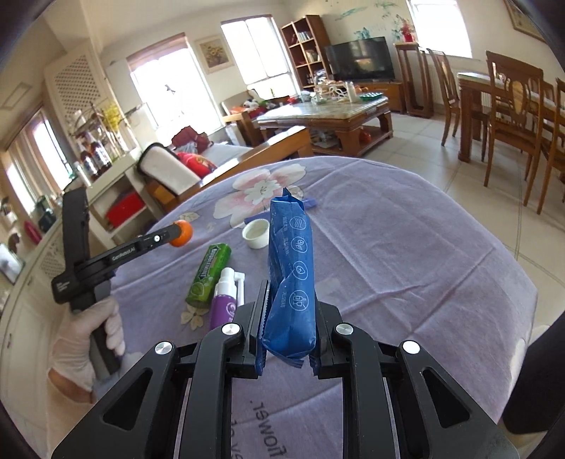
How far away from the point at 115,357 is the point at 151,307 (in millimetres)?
91

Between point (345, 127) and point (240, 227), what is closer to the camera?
point (240, 227)

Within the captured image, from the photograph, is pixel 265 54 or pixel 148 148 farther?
pixel 265 54

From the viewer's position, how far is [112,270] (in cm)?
15.6

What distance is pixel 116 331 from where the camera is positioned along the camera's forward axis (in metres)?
0.174

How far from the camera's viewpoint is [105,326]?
0.165 metres

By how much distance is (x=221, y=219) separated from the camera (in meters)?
0.334

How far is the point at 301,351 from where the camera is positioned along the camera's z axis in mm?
75

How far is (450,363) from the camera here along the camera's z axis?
0.099 m

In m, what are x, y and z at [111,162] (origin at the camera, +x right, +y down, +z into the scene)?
(-0.911, -0.390, 0.840)

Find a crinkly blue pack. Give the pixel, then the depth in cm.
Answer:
(291, 272), 9.9 cm

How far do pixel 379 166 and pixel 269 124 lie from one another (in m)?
2.398

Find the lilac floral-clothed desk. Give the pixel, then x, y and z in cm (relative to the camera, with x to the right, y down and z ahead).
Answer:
(405, 247), at (11.7, 1.0, 18.6)

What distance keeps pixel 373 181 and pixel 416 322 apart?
0.196 metres

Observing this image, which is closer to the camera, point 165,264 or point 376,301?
point 376,301

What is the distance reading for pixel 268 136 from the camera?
2.583 meters

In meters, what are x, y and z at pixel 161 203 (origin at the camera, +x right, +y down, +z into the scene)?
(-0.582, -0.159, 0.926)

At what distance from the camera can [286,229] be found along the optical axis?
0.114 metres

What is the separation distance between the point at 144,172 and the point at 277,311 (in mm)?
1036
